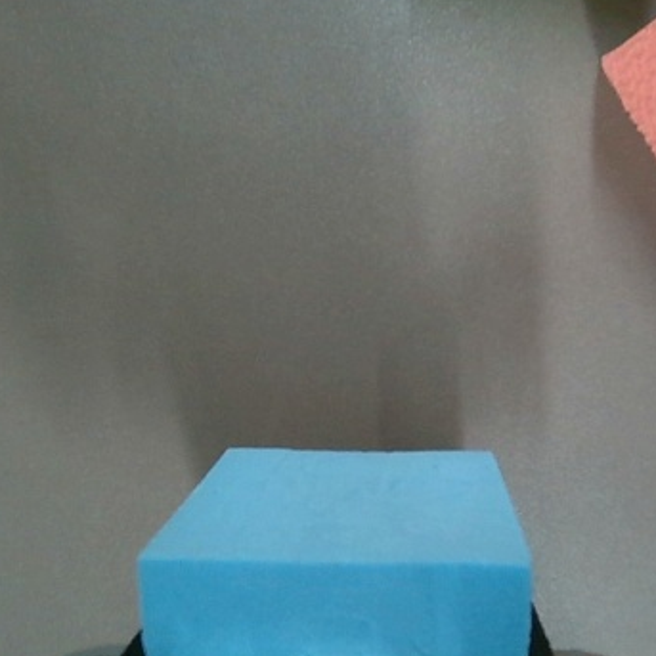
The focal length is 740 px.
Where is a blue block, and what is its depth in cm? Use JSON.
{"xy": [339, 595], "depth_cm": 10.8}
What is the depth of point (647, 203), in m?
0.188
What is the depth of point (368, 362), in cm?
19.4
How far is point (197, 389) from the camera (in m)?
0.195
